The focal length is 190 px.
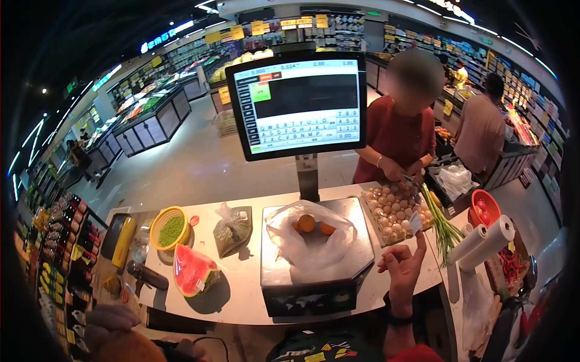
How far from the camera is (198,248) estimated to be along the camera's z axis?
0.746m

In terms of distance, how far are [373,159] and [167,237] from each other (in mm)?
1075

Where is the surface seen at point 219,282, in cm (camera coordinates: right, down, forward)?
(-28.7, 38.2, 61.5)

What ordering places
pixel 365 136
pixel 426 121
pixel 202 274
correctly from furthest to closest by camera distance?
pixel 426 121, pixel 202 274, pixel 365 136

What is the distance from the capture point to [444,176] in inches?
31.75

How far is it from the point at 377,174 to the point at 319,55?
2.366ft

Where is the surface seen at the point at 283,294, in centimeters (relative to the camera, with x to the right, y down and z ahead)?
(-2.9, 32.7, 48.9)

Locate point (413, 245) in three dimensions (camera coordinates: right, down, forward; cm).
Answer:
(51.5, 25.9, 64.2)

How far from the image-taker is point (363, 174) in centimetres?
100.3

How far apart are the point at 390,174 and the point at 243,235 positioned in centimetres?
68.0

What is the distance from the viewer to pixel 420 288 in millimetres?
511

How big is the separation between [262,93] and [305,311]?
0.655 m

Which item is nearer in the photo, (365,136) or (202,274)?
(365,136)

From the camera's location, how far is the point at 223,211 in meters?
0.627

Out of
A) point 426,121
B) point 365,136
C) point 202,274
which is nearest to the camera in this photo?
point 365,136

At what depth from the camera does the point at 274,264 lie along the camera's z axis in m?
0.520

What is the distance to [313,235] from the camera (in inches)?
22.28

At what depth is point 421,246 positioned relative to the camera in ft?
0.858

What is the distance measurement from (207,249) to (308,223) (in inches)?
19.71

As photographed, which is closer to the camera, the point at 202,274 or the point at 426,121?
the point at 202,274

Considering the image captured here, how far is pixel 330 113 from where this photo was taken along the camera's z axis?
45.5 cm

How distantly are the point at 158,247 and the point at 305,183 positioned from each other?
2.578 feet
